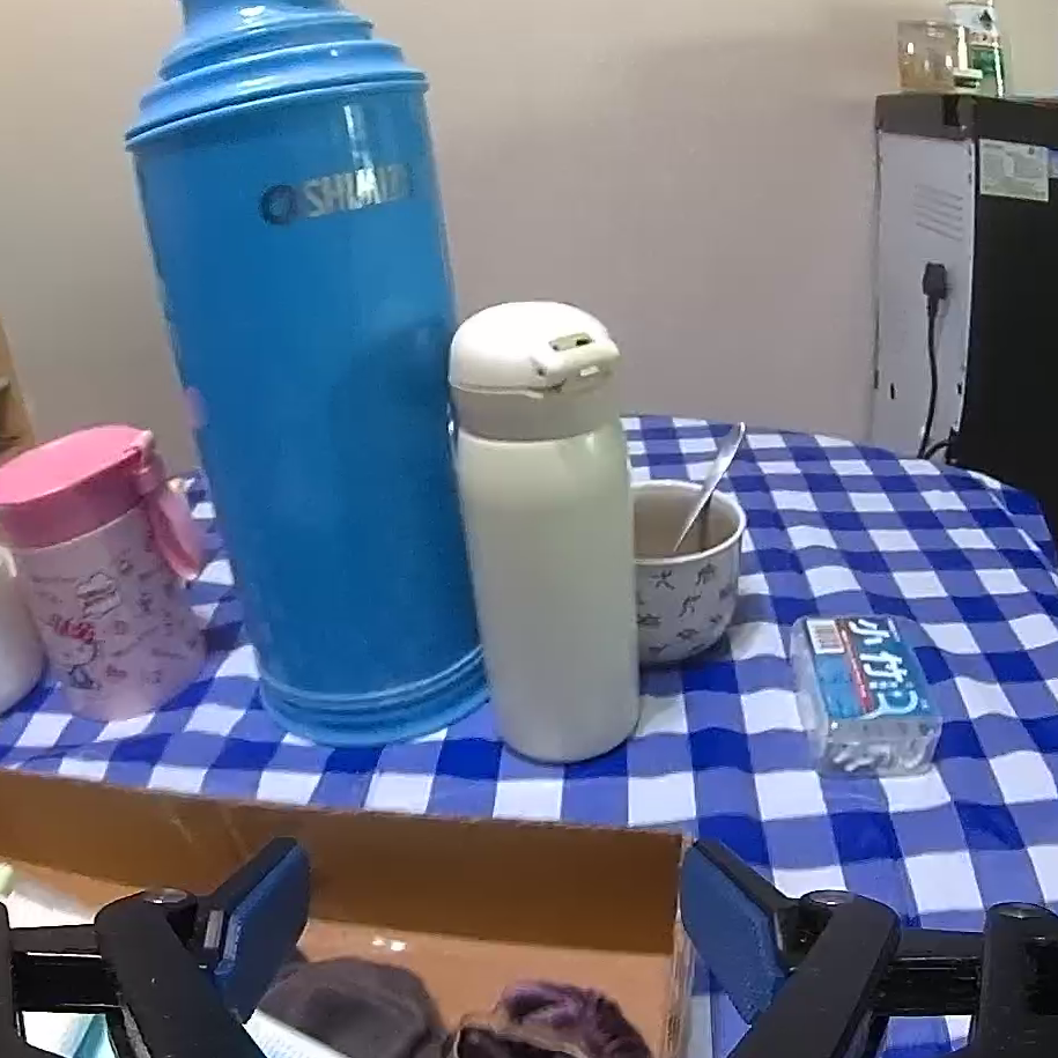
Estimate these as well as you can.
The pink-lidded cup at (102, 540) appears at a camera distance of 39.2 cm.
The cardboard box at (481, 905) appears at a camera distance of 28.1 cm.
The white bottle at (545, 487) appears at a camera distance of 30.5 cm.
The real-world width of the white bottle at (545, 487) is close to 6.3 cm.
